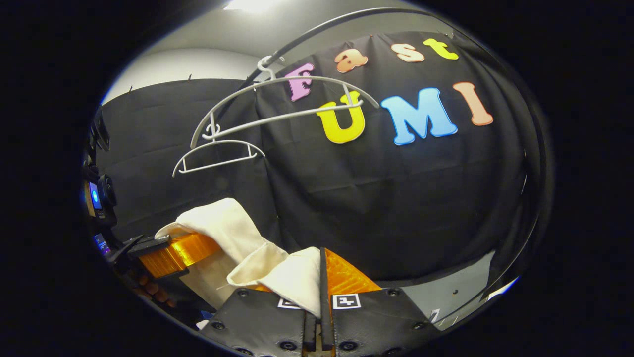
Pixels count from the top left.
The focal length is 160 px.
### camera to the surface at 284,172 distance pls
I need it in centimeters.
107.3 cm

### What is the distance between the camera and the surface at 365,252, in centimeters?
86.9 cm

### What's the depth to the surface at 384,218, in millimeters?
775 mm

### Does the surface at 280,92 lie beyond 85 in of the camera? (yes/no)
No

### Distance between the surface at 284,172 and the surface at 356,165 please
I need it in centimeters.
50.8 cm

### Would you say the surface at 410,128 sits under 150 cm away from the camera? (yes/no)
Yes

